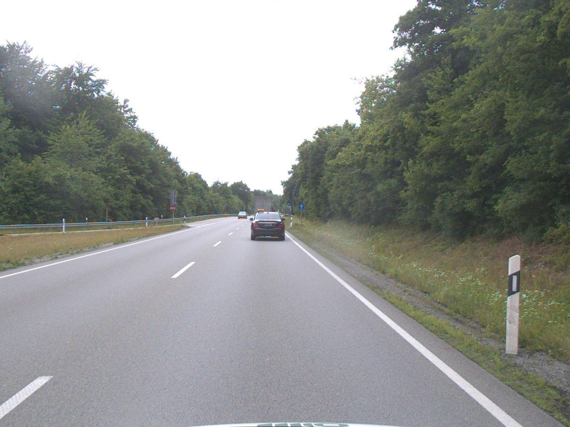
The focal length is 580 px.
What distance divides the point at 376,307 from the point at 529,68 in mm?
10924

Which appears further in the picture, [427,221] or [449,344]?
[427,221]

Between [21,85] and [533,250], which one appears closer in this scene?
[533,250]

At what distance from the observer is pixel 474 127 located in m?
18.8

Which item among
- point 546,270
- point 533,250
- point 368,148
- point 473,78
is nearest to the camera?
point 546,270

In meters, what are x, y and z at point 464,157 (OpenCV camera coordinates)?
(6.42, -1.92, 20.71)

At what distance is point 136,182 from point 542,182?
61.7 meters

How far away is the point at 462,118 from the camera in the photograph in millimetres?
17042

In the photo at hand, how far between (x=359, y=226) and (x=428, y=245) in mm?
17400

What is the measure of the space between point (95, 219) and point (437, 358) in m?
62.4

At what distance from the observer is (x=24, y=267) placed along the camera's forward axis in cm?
1540

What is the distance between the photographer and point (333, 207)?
5106 cm

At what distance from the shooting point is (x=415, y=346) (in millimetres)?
6705

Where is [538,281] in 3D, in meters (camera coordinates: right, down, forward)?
(5.36, 1.37, 12.28)

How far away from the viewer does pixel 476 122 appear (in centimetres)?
1707

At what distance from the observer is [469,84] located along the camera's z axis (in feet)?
63.1

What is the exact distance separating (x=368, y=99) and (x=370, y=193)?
224 inches

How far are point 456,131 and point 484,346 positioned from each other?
49.4 ft

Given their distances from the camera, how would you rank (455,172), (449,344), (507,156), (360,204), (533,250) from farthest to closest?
(360,204) > (455,172) > (507,156) > (533,250) > (449,344)

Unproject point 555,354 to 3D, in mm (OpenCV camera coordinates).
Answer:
(3051, 1514, 6557)

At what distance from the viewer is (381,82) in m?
26.7

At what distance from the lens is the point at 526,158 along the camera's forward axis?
1506 cm

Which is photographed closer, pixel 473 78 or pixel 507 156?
pixel 507 156
